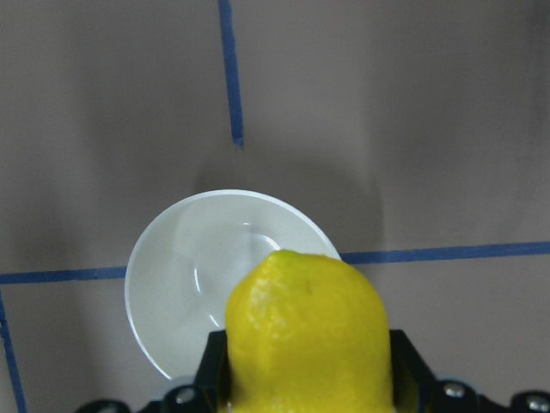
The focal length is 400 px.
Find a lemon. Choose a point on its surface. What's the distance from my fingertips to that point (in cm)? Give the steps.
Where the fingertips would meet: pixel (306, 350), depth ≈ 16.0 cm
Lemon: pixel (308, 331), depth ≈ 12.5 cm
Forward = object depth − fingertip depth = 12.5 − 16.0 = -3.5 cm
Right of the fingertips ≈ -0.2 cm
Down from the fingertips ≈ -1.8 cm
Straight-line distance = √(forward² + right² + down²) = √((-3.5)² + (-0.2)² + (-1.8)²) = 3.9 cm
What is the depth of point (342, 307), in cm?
13.1
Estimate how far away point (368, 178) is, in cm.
30.8
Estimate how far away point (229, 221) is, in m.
0.320
